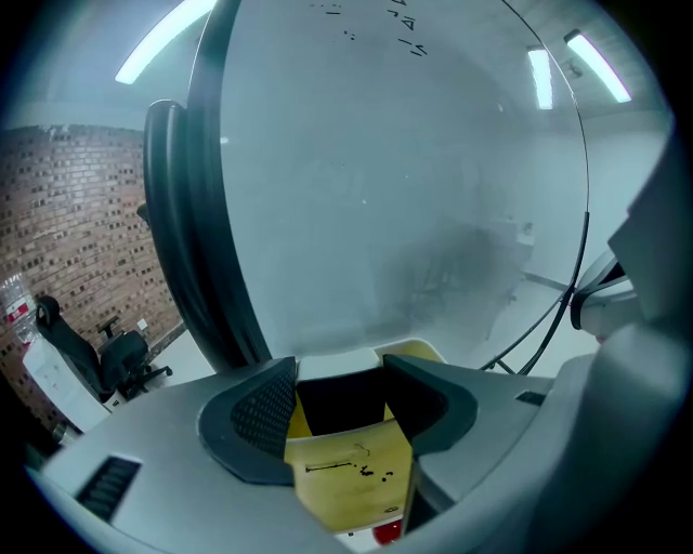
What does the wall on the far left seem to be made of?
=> Brick, or a brick-like covering
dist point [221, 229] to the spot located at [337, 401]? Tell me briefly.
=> Somewhere around 11 cm.
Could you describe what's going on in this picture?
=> A wide, fisheye view shows a gripper holding or resting close to something yellow with dark marks on it, in front of a large, pale, glossy board. To the left are a dark office chair and a brick-patterned wall, and bright strip lights shine overhead. A dark cable hangs down on the right.
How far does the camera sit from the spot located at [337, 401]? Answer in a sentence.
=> That's 8 cm.
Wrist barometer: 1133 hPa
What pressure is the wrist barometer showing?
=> 1133 hPa
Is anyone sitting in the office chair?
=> No, the chair is empty.
